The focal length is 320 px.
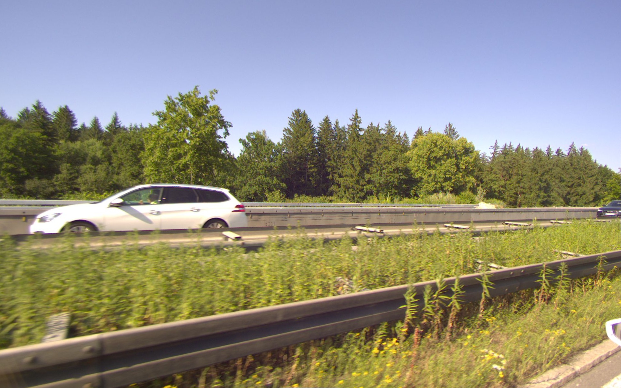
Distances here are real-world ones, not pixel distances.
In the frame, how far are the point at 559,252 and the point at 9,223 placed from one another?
1162 centimetres

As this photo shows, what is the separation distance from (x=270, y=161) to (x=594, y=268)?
2609 inches

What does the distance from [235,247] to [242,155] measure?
69645 millimetres

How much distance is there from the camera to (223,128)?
2111 cm

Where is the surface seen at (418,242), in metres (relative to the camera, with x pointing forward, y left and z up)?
(4.02, -1.34, -0.56)

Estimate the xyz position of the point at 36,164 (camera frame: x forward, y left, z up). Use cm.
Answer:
(5918, 5138, 562)

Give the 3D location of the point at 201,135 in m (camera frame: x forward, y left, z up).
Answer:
(18.47, 6.50, 3.38)

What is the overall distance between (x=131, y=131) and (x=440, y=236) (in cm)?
8152

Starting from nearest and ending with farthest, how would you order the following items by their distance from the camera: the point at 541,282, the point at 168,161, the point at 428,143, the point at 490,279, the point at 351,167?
the point at 490,279 < the point at 541,282 < the point at 168,161 < the point at 428,143 < the point at 351,167

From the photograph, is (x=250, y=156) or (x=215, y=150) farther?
(x=250, y=156)

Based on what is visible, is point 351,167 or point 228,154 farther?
point 351,167

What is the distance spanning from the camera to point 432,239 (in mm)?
3909

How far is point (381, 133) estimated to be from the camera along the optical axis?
7905cm

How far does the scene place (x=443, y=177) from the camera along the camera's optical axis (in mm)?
70323

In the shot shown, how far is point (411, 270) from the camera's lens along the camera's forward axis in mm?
3163

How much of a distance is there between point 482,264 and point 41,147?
7987cm

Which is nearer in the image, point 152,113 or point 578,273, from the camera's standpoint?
point 578,273

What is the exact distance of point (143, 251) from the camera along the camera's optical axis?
260 centimetres

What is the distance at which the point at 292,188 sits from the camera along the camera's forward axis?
257 feet

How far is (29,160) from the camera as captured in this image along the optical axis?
5892 cm

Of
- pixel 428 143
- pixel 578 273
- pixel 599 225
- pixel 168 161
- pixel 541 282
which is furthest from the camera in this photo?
pixel 428 143

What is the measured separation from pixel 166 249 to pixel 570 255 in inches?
191

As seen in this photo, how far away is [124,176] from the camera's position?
71071mm
